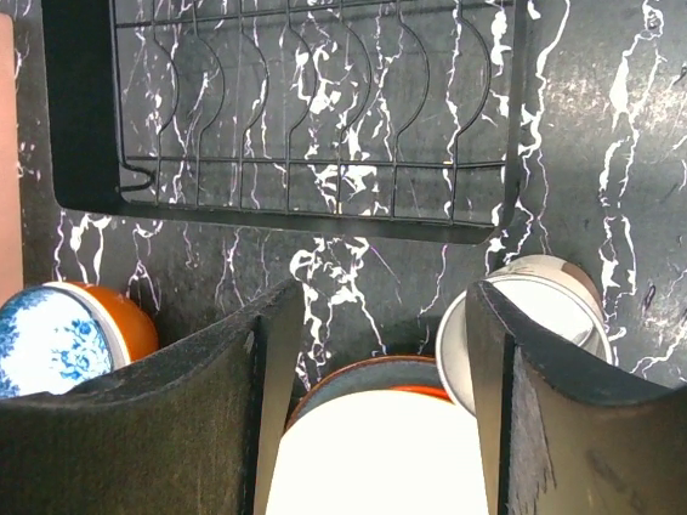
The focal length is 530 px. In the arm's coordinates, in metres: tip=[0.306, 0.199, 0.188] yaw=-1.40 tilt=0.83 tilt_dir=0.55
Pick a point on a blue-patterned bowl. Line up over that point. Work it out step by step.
Blue-patterned bowl: at (45, 351)
Spot straight below the gripper: (502, 226)
Gap right in the image ≈ -0.344 m
Gap up in the image ≈ -0.106 m
Image right, in the arm's axes = (cos(yaw), sin(yaw)) = (cos(-1.40), sin(-1.40)) = (0.170, -0.985)
Image up, in the arm's axes = (-sin(yaw), cos(yaw)) = (0.985, 0.170)
Move = gap right × image right + gap up × image up = -0.344 × (0.170, -0.985) + (-0.106) × (0.985, 0.170) = (-0.163, 0.321) m
Target = tip + move = (0.306, 0.199) + (-0.163, 0.321) = (0.143, 0.520) m
Length of the move = √((-0.163)² + 0.321²) = 0.360 m
Lined up already (within 0.02 m)? 0.360 ≥ 0.02, so no
